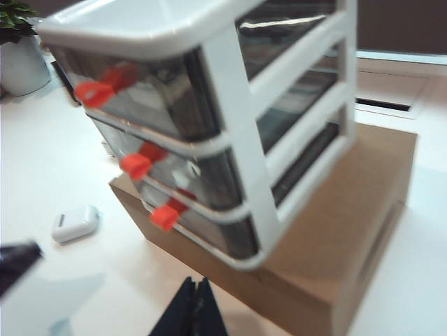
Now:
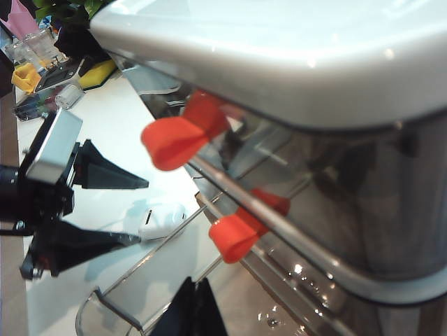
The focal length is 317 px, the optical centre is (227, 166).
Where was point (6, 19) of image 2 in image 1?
out of view
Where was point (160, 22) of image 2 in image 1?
[96, 27]
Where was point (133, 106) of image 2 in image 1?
[29, 128]
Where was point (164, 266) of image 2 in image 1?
[81, 260]
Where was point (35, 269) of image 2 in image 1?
out of view
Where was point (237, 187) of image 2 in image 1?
[146, 129]
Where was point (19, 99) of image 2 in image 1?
out of view
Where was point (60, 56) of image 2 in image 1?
out of view
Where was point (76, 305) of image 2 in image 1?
out of view
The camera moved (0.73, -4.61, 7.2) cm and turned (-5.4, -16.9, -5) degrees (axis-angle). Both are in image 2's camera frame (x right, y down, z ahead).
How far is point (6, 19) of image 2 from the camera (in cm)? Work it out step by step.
Same point in image 1: out of view, so can't triangulate
Depth by eye ~ 143.1 cm
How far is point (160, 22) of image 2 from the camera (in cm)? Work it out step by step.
Same point in image 1: (96, 27)
Lens distortion: small
Without the rotation = (96, 27) rotated by (5.4, 16.9, 5) degrees = (206, -6)
Disparity in x = 206 - 160 = 46 px
Pixels from centre = 206 - 227 = -21 px
Depth = (focal length * move right - pixels from centre * move ahead) / disparity = (317 * 0.73 - (-21) * 7.2) / 46 = (231.41 - (-151.2)) / 46 = 382.61 / 46 = 8.3 cm
